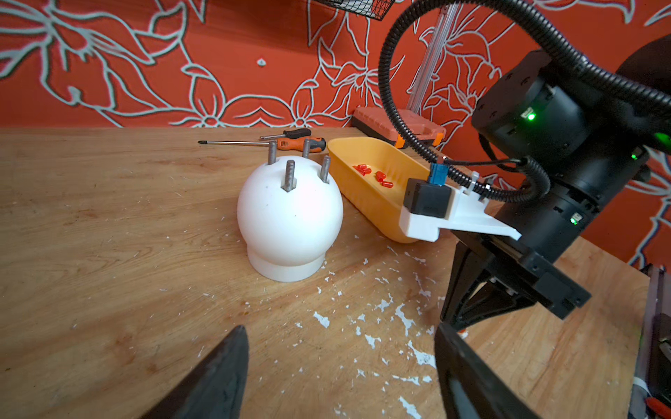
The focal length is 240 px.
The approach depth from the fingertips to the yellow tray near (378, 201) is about 25.4cm.
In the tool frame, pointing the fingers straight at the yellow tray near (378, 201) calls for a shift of 5.9cm to the right and 7.0cm down.
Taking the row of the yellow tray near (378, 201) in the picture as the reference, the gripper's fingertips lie below it.
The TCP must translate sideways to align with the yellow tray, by 5.9cm to the right.
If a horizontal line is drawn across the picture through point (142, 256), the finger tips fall below it.
